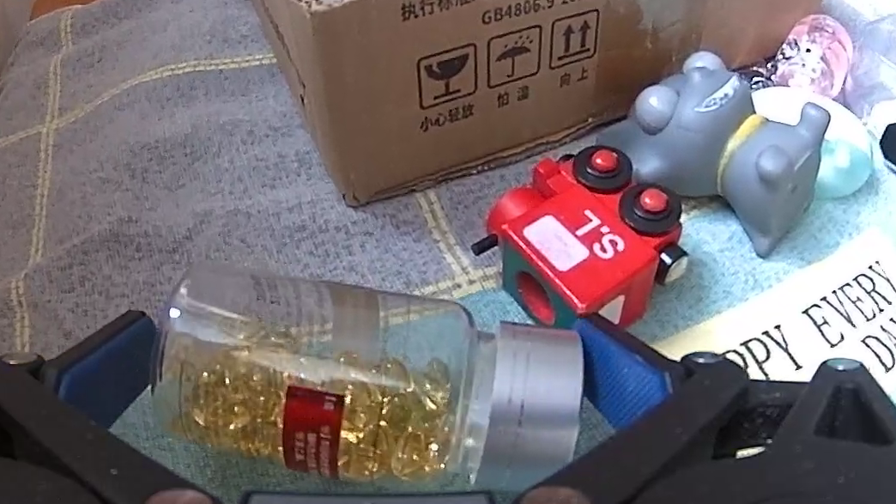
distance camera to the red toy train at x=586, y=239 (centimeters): 16.5
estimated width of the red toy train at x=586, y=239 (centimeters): 5.1
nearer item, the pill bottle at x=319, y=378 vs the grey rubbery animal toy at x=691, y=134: pill bottle
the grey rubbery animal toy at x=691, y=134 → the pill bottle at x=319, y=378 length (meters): 0.141
